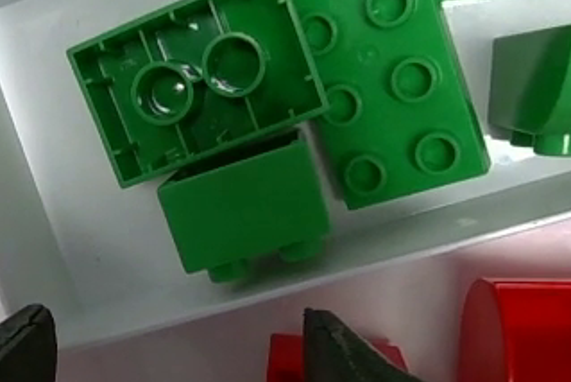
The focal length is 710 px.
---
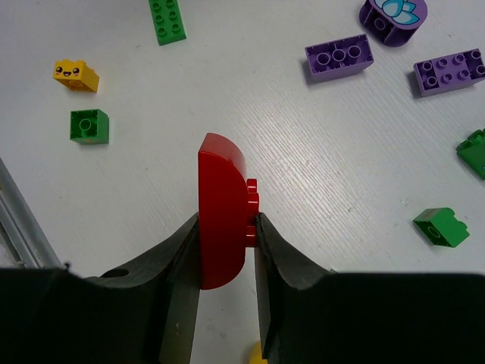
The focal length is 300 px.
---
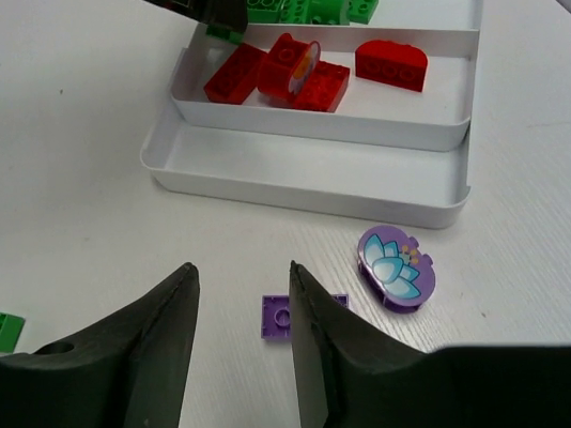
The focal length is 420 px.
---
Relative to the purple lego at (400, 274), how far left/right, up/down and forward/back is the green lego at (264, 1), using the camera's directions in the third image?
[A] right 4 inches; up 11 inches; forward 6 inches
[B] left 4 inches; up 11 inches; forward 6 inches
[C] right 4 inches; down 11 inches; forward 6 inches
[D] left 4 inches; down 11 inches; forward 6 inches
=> B
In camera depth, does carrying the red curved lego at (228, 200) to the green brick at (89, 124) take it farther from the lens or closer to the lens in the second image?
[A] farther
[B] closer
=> A
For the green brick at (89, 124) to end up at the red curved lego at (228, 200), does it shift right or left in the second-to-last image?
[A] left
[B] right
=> B
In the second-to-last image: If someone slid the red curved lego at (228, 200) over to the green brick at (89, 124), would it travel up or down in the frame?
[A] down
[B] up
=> B
